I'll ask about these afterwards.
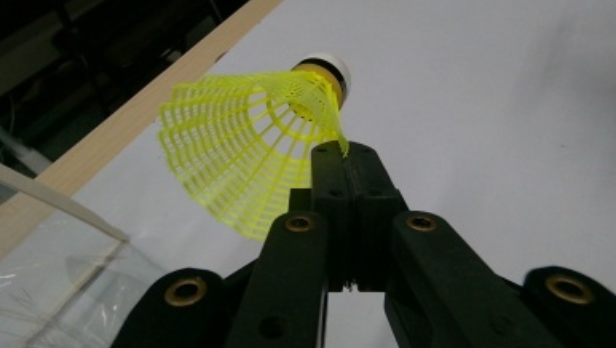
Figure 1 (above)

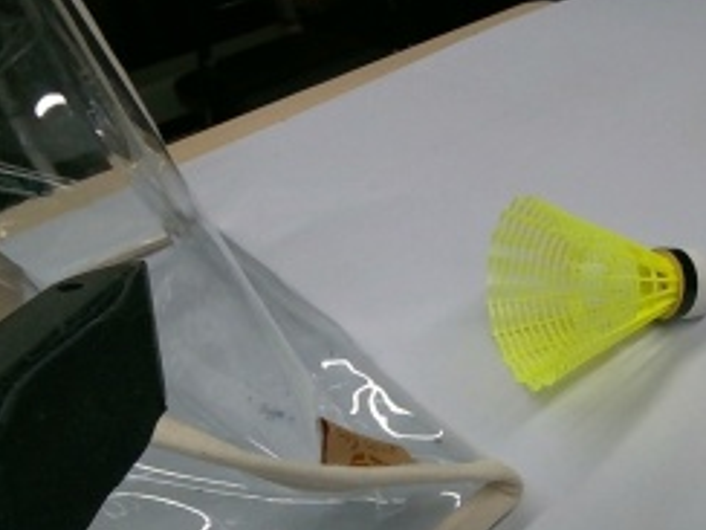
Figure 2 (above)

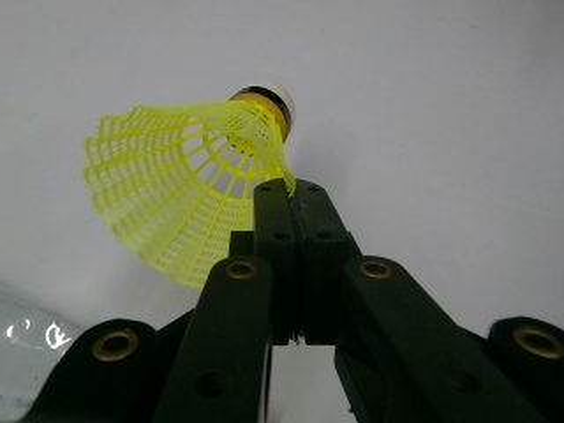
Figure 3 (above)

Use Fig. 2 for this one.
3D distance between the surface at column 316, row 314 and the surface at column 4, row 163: 0.153 metres.
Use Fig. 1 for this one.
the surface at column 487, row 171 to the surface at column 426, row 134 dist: 0.060 metres.
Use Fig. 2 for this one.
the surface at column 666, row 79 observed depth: 0.406 metres.
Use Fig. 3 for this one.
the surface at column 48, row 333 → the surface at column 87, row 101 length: 0.137 metres.
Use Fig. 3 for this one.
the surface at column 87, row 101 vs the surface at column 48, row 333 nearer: The surface at column 48, row 333.
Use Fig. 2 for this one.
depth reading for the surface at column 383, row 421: 0.212 metres.
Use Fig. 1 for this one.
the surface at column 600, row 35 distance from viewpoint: 0.340 metres.
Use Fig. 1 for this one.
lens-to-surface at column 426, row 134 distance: 0.303 metres.
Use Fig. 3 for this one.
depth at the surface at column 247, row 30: 0.247 metres.
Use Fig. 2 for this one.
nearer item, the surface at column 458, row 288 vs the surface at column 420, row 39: The surface at column 458, row 288.
